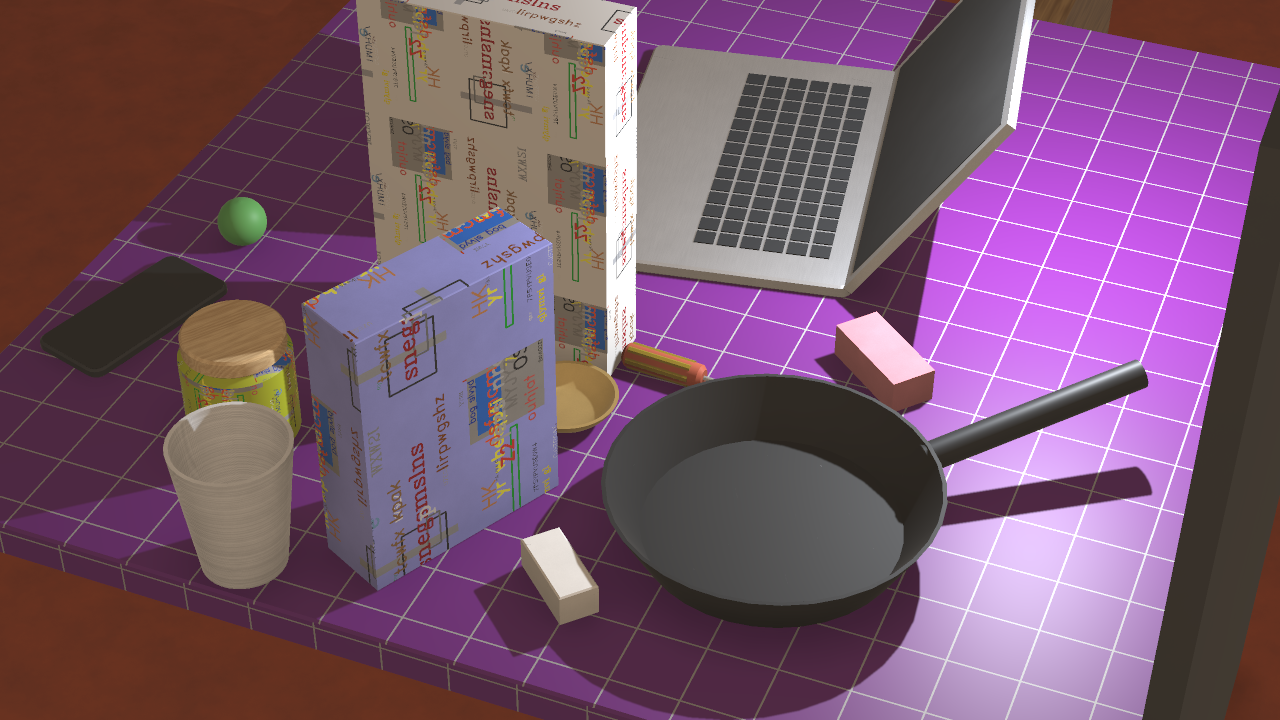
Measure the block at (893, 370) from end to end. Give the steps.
Real size ≈ 8.7 cm
Edges: (847, 322), (922, 401)
Size in pixels = √((922 − 847)² + (401 − 322)²) = 109 px
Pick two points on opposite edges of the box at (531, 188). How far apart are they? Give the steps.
Real size ≈ 20.0 cm
Edges: (372, 188), (635, 188)
Size in pixels = 635 − 372 = 263 px
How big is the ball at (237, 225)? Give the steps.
Real size ≈ 3.9 cm
Edges: (225, 238), (259, 204)
Size in pixels = √((259 − 225)² + (238 − 204)²) = 48 px
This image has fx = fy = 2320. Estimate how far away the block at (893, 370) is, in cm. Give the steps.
Depth = focal length × real size / size in pixels = 2320 × 8.7 / 109 = 185.2 cm
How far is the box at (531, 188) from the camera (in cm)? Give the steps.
Depth = focal length × real size / size in pixels = 2320 × 20.0 / 263 = 176.4 cm
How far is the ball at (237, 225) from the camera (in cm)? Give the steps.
Depth = focal length × real size / size in pixels = 2320 × 3.9 / 48 = 188.5 cm
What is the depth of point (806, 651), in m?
1.55
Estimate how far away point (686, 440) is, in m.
1.69
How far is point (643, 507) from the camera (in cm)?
165.2
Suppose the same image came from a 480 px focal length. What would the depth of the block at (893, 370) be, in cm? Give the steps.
Depth = focal length × real size / size in pixels = 480 × 8.7 / 109 = 38.3 cm
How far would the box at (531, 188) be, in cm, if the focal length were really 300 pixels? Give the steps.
Depth = focal length × real size / size in pixels = 300 × 20.0 / 263 = 22.8 cm
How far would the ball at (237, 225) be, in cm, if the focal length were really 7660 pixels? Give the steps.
Depth = focal length × real size / size in pixels = 7660 × 3.9 / 48 = 622.4 cm
